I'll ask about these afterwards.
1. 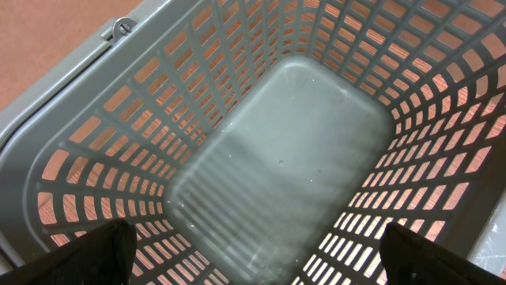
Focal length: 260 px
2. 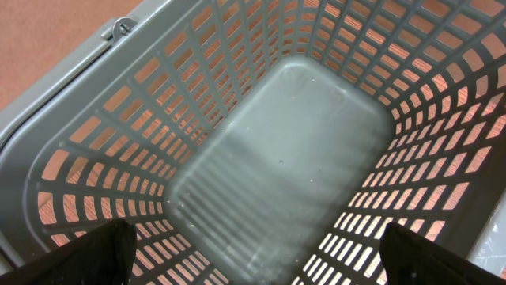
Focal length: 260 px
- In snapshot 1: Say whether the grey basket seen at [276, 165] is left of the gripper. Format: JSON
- {"value": false}
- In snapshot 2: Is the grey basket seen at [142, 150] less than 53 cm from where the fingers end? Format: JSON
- {"value": true}
